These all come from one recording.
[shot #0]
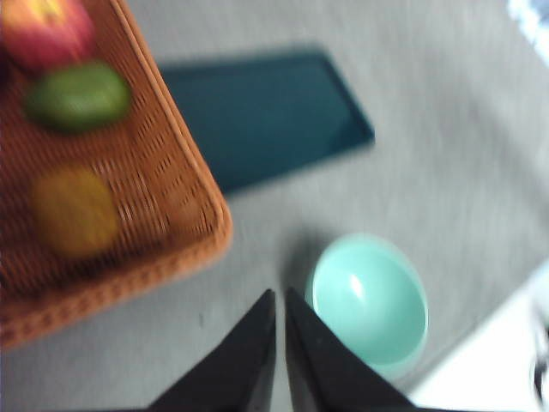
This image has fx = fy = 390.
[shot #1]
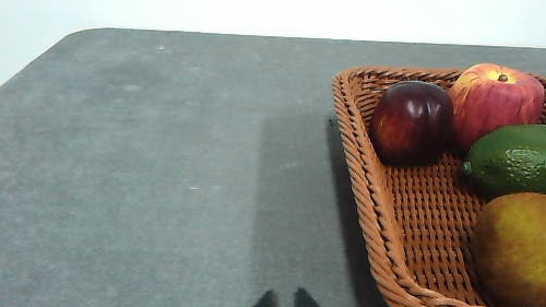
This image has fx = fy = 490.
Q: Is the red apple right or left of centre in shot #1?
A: right
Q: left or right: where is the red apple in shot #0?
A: left
